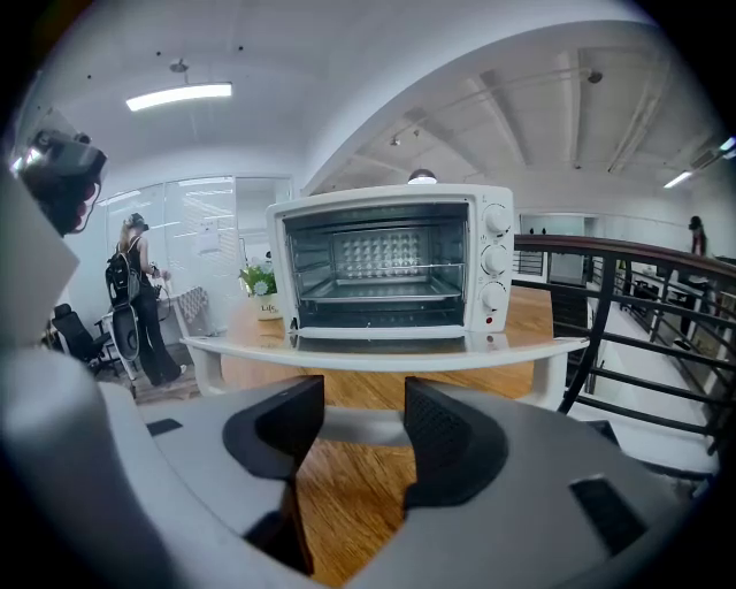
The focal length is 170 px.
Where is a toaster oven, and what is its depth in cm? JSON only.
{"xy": [407, 260], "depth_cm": 50.6}
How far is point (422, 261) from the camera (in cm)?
49.8
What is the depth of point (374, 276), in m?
0.525
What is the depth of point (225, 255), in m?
2.298
